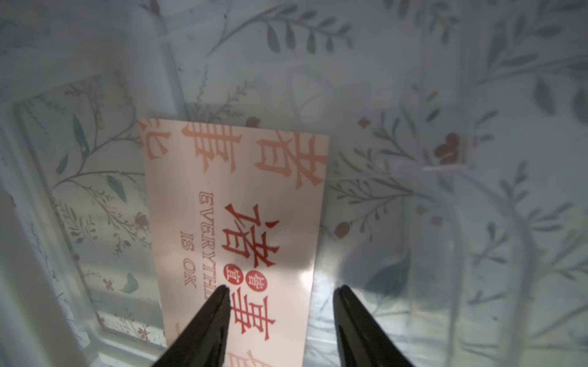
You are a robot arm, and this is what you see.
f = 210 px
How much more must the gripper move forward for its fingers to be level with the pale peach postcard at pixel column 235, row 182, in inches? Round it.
That'd be 1 inch.

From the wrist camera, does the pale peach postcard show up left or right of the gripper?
From what I can see, left.

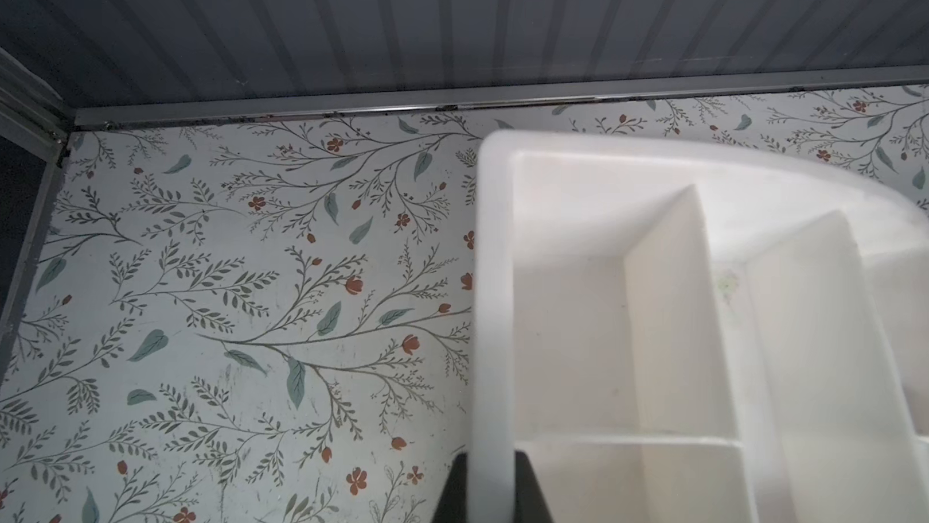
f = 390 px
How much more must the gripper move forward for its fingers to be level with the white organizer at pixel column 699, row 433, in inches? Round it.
That'd be 1 inch.

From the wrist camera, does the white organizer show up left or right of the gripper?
From what I can see, right.

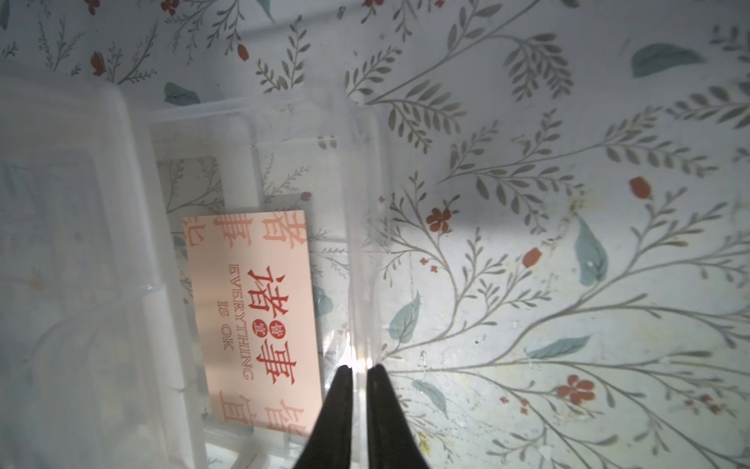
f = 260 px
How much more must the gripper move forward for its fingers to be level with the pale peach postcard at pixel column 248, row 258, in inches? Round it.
That'd be 3 inches.

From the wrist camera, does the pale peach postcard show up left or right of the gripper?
From what I can see, left.

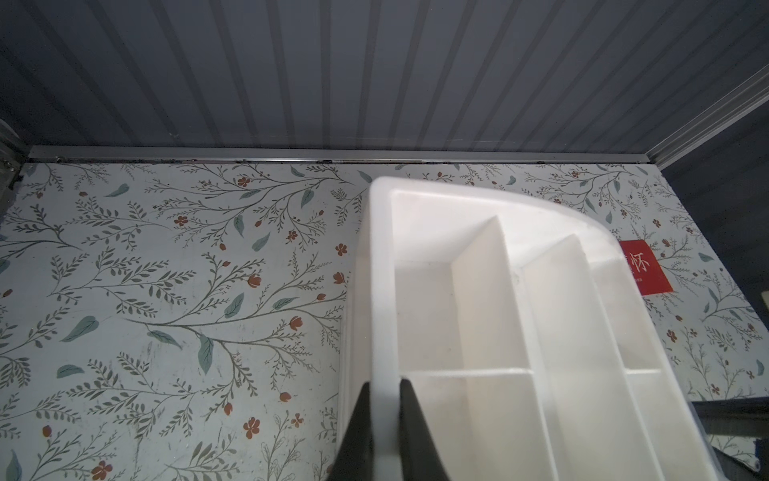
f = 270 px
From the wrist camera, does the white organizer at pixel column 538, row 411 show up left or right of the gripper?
From what I can see, right.

